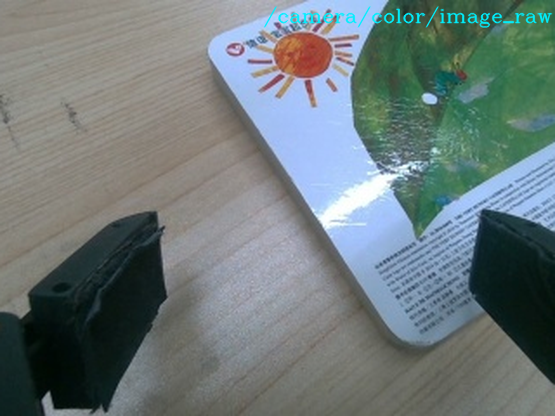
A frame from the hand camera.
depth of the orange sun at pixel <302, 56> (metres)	0.139
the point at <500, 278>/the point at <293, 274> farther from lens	point at <293, 274>
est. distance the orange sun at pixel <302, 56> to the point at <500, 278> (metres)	0.100
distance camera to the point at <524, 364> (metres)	0.109
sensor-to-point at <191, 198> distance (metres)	0.127
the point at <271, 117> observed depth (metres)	0.129
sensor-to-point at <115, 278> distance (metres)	0.069
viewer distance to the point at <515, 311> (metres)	0.077
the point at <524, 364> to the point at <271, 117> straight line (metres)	0.109
